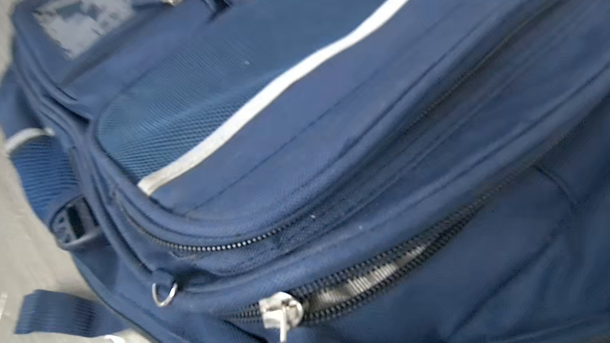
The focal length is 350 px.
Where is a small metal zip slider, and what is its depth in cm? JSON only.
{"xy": [281, 310], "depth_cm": 11.1}
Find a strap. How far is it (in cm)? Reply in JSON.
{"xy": [54, 312], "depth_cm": 23.1}
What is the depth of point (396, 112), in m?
0.117
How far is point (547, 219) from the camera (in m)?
0.133
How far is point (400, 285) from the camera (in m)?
0.123
